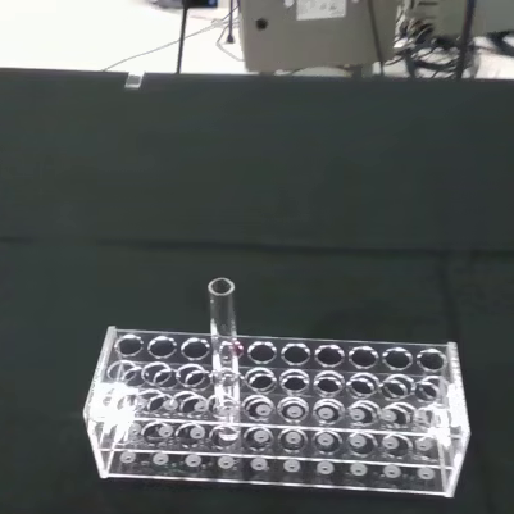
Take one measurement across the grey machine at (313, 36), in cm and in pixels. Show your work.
True size ≈ 39.6 cm
Endpoints: (241, 36), (394, 36)
Size in the image = 394 − 241 = 153 px
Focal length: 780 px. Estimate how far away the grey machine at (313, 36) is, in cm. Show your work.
Distance = focal length × true size / size in the image = 780 × 39.6 / 153 = 201.9 cm
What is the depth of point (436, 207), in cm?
79.1
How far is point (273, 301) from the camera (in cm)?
69.1
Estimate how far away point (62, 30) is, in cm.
261.7
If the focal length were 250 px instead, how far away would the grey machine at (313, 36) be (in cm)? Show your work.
Distance = focal length × true size / size in the image = 250 × 39.6 / 153 = 64.7 cm
